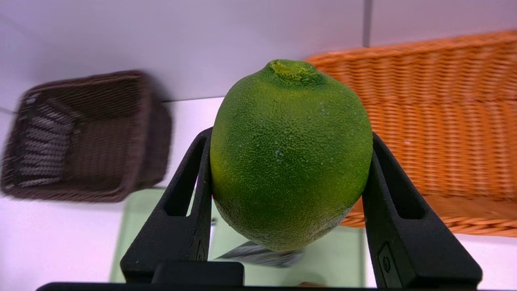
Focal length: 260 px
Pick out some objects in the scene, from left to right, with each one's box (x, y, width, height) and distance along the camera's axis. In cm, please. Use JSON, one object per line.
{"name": "brown object", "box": [1, 71, 170, 131], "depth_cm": 51.9}
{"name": "light green cutting board", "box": [110, 189, 255, 98], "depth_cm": 32.5}
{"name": "brown object", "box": [307, 31, 210, 206], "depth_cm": 32.9}

